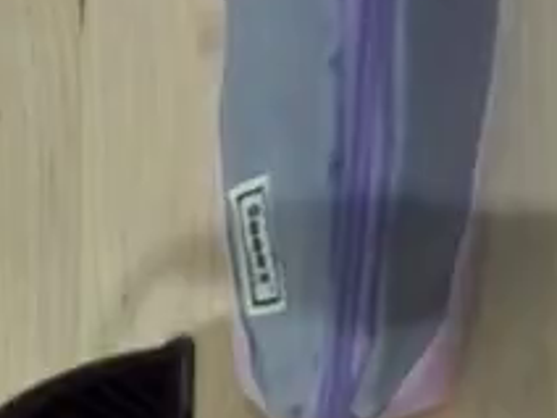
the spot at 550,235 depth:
0.328 m
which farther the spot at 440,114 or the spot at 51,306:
the spot at 51,306
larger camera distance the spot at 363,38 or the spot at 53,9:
the spot at 53,9
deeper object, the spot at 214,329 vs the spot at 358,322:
the spot at 214,329
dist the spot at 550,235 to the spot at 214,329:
0.119 m
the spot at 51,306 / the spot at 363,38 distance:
0.169 m
